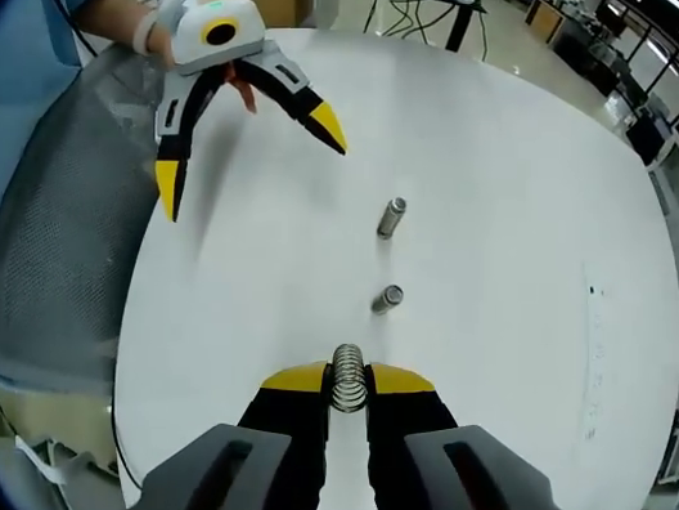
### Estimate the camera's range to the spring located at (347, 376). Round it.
Around 11 centimeters.

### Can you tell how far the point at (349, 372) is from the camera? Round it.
It's about 11 centimeters away.

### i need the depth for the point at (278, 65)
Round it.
I'd estimate 19 centimeters.

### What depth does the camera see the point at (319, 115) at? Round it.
The camera is 20 centimeters from the point at (319, 115).

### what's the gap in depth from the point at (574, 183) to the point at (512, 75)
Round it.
9 centimeters more distance.

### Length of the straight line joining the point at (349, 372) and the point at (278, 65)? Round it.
Around 24 centimeters, point to point.

